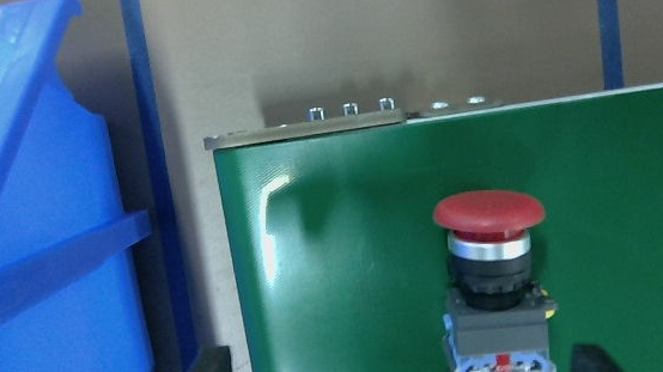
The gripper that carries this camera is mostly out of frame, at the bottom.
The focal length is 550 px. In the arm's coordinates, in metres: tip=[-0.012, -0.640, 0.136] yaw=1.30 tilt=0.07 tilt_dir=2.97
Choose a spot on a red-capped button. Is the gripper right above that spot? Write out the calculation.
Red-capped button: at (488, 214)
Going straight down, the gripper lands at: (396, 290)
Offset right in the picture ≈ 0.036 m
Offset up in the picture ≈ 0.033 m
Picture right, in the arm's axes = (cos(yaw), sin(yaw)) = (cos(1.30), sin(1.30)) = (0.267, 0.964)
Picture up, in the arm's axes = (-sin(yaw), cos(yaw)) = (-0.964, 0.267)
Move = offset right * picture right + offset up * picture up = 0.036 * (0.267, 0.964) + 0.033 * (-0.964, 0.267) = (-0.022, 0.044) m
New position = tip + move = (-0.012, -0.640) + (-0.022, 0.044) = (-0.034, -0.596) m
Length of the move = sqrt((-0.022)^2 + 0.044^2) = 0.049 m
Lined up (within 0.02 m)? 0.049 >= 0.02, so no
